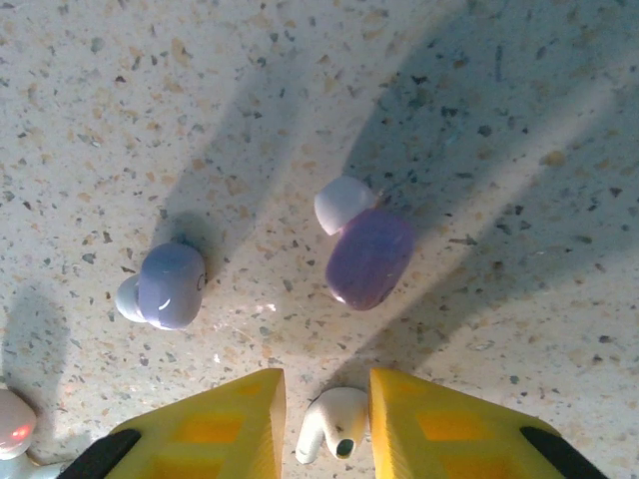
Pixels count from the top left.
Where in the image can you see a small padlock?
No small padlock in view, so I can't say.
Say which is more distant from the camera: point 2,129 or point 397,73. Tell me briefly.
That would be point 2,129.
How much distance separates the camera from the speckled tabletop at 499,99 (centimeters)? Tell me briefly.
It's 7.2 cm away.
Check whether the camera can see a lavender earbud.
Yes.
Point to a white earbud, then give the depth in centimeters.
334,425, 9.5 cm
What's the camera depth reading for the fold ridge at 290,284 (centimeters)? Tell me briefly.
The camera can't see the fold ridge from here.
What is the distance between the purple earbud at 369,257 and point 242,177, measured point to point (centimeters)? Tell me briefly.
About 3.5 cm.
